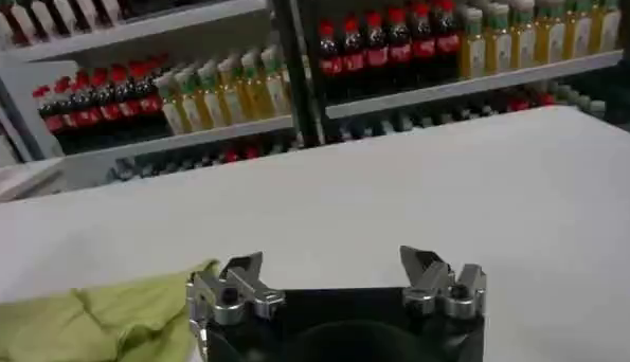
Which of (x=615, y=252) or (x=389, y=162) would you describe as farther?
(x=389, y=162)

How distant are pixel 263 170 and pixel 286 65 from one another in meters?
0.473

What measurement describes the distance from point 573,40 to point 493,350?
110.2cm

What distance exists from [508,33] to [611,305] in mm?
969

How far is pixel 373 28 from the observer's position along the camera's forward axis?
1028 mm

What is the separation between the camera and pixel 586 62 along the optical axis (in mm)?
983

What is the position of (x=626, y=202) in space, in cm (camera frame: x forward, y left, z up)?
(34.2, -31.5, -2.2)

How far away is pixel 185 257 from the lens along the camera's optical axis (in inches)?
16.45

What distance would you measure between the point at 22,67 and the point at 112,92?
987 mm

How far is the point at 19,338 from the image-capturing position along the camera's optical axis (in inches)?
13.08

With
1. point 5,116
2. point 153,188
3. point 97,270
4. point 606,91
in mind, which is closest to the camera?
point 97,270

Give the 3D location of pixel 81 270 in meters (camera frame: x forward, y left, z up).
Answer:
(0.439, 0.290, -0.111)

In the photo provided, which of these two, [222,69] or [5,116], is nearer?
[222,69]

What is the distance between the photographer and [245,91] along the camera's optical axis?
113.2cm

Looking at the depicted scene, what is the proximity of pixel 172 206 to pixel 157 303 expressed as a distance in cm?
22.3

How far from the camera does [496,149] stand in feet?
1.639

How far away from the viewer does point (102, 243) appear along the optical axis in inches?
19.31

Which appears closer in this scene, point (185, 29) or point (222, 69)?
point (222, 69)

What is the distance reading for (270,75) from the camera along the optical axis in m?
1.100

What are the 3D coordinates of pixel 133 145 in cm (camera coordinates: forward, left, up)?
(117.1, 59.7, 11.6)

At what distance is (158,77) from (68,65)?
85.5cm

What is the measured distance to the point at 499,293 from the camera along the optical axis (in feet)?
0.913

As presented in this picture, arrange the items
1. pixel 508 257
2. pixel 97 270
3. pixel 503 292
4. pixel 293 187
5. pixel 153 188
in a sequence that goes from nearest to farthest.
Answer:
pixel 503 292 < pixel 508 257 < pixel 97 270 < pixel 293 187 < pixel 153 188
